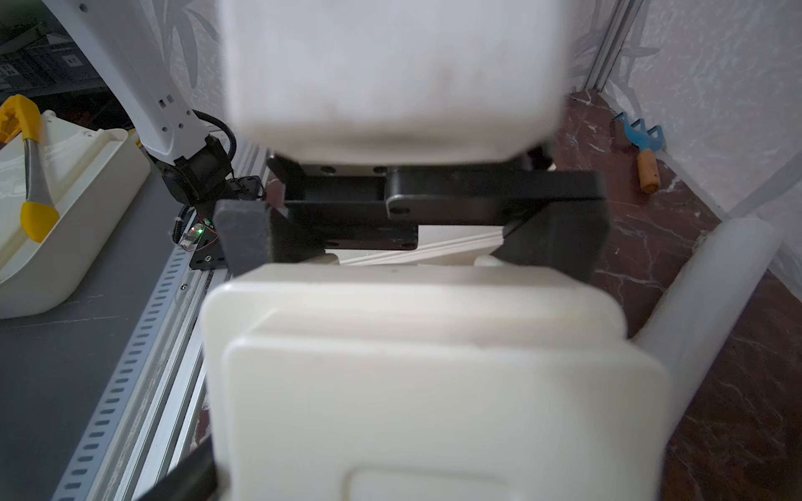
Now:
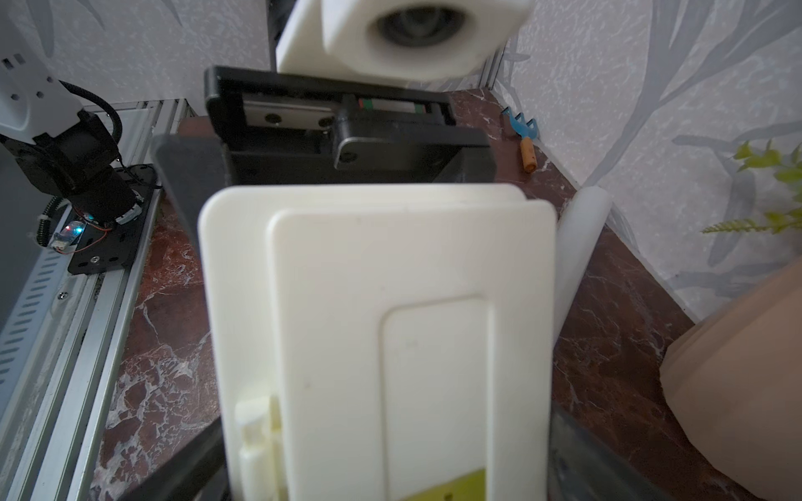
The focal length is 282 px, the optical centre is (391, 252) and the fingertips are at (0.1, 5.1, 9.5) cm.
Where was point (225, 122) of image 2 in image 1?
[285, 175]
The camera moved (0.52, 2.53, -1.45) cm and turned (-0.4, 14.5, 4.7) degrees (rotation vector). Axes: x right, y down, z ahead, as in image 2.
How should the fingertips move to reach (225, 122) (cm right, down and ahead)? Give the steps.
Same point in image 1: (285, 175)
Lens distortion: small
Without the rotation = (285, 175) rotated by (0.4, -14.5, -4.7) degrees = (185, 175)
Disparity in y = 175 - 122 = 53 px
Pixels from centre = 175 - 252 = -77 px
Depth = (focal length · move down - pixels from centre · move ahead) / disparity = (282 · 2.53 - (-77) · (-1.45)) / 53 = (713.46 - 111.65) / 53 = 601.81 / 53 = 11.4 cm
Right of the camera ≈ -6.8 cm
Down from the camera ≈ -4.9 cm
From the fingertips = (right, down, depth) - fingertips = (-6.8, -4.9, 11.4) - (0.1, 5.1, 9.5) = (-6.9, -10.0, 1.9) cm
Is that point where the fingertips would close? no
